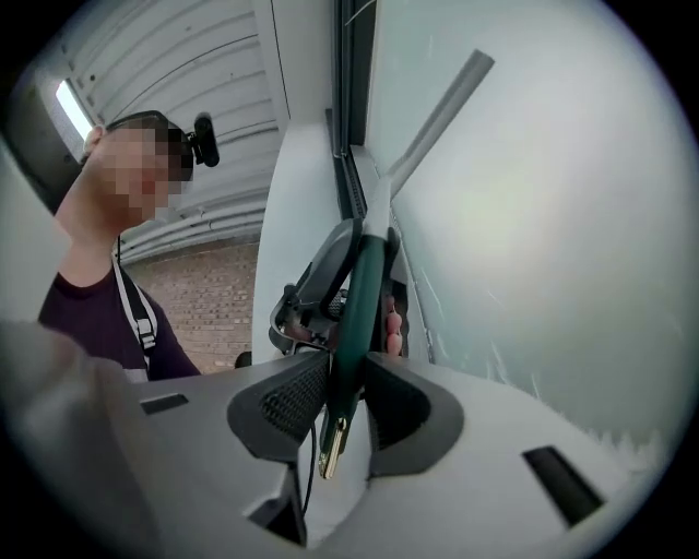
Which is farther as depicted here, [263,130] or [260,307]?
[263,130]

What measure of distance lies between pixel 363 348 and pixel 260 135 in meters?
1.818

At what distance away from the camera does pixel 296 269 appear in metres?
0.402

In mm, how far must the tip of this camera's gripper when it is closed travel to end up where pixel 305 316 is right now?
59

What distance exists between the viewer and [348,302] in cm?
9.4

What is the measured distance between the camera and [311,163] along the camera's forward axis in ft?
1.934

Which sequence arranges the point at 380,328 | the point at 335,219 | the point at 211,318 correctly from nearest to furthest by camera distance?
the point at 380,328 < the point at 335,219 < the point at 211,318

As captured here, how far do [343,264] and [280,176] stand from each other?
0.632 meters

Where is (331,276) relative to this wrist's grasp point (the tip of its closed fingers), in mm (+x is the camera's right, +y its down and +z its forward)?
(-5, -51, 15)

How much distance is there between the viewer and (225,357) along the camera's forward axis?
124.4 cm

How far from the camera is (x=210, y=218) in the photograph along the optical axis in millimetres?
1394

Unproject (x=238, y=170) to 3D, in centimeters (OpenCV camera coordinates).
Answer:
(-112.2, -107.2, 136.8)

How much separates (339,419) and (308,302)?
3.73 inches

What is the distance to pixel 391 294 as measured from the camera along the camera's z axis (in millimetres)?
127

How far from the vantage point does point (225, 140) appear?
1050 mm

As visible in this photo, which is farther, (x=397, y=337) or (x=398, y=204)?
(x=398, y=204)

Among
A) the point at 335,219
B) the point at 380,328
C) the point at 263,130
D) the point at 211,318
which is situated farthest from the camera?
the point at 211,318

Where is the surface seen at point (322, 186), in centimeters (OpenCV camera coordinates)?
(-8.4, -30.4, 52.8)

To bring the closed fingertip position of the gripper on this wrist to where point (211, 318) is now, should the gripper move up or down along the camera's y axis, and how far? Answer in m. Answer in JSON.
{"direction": "down", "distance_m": 0.397}

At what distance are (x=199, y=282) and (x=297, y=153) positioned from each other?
1.824 metres

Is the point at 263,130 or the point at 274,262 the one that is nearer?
the point at 274,262

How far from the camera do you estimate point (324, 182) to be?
534 mm

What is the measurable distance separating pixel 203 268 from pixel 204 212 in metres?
0.648

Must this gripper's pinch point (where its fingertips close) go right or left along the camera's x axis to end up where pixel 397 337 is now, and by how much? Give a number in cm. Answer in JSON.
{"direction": "right", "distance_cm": 4.4}

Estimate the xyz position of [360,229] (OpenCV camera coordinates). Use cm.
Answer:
(0.9, -2.9, 10.4)

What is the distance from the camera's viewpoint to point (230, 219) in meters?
1.481

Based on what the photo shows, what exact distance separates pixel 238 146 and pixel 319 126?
0.994 meters
